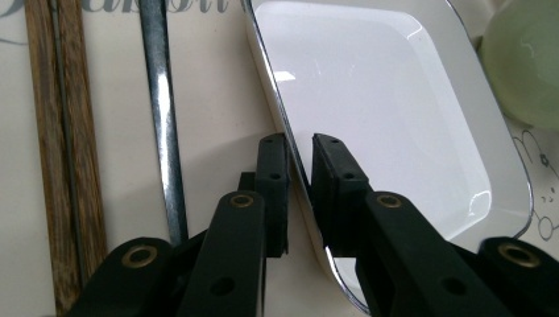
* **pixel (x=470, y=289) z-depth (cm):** 5
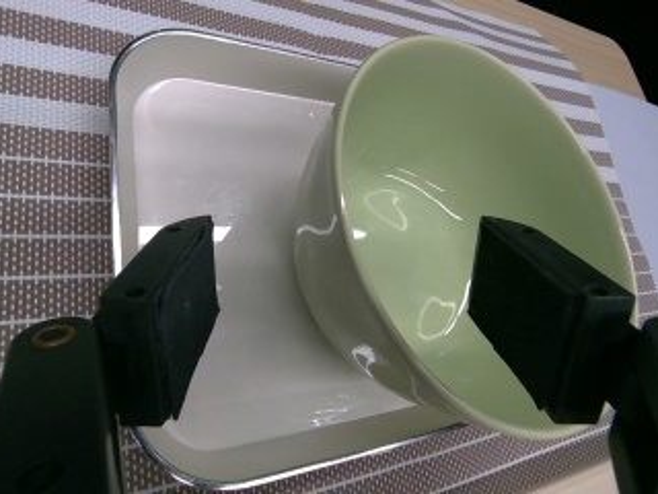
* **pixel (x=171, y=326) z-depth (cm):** 8
